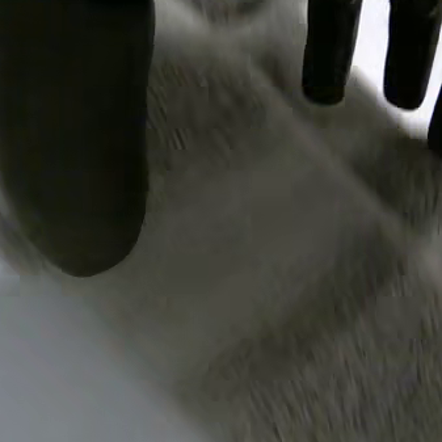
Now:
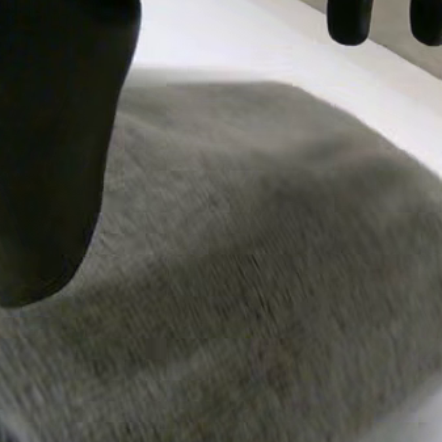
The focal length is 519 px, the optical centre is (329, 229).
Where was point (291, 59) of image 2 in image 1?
out of view
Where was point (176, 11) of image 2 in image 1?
out of view
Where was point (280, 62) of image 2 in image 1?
out of view
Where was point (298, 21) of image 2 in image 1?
out of view
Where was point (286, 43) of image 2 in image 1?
out of view
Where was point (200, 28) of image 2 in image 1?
out of view
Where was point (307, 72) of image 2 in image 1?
out of view
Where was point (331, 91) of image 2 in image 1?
out of view
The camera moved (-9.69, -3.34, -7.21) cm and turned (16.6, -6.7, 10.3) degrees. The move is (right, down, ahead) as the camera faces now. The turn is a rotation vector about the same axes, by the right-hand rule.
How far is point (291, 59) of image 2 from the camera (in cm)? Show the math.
Match in image 1: out of view, so can't triangulate
Estimated depth ≈ 56.0 cm
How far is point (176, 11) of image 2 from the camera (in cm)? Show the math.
Match in image 1: out of view, so can't triangulate
Estimated depth ≈ 57.0 cm
